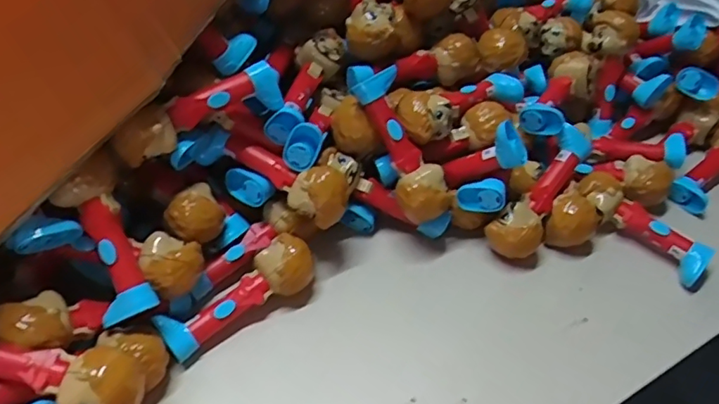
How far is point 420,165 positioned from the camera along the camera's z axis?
0.454 meters

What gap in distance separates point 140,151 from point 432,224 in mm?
237

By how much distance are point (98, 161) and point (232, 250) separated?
121mm

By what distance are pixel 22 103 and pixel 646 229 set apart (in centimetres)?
48.6

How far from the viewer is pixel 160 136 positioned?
38.2cm

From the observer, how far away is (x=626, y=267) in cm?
49.5

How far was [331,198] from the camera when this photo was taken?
1.374 feet

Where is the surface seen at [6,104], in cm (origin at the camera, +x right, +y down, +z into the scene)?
(-21.4, -5.9, 34.0)

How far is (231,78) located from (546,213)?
28.5 cm

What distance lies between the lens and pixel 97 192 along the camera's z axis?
366mm

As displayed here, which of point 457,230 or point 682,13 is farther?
point 682,13

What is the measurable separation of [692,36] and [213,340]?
58.7 centimetres

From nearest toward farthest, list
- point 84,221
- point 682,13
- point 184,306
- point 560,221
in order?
point 84,221, point 184,306, point 560,221, point 682,13

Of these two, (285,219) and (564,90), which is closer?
(285,219)

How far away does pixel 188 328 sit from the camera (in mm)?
396

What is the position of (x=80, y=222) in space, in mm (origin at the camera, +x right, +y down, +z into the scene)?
(-184, 13, 370)

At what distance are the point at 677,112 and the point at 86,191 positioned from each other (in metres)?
0.573

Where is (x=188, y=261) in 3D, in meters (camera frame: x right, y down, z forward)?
(-0.119, 0.041, 0.390)

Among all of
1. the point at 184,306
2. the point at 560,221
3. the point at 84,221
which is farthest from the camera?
the point at 560,221

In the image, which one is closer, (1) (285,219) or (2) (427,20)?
(1) (285,219)

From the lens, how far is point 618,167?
1.739 feet

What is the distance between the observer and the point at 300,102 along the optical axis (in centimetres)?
45.3

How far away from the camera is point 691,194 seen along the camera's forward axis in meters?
0.534
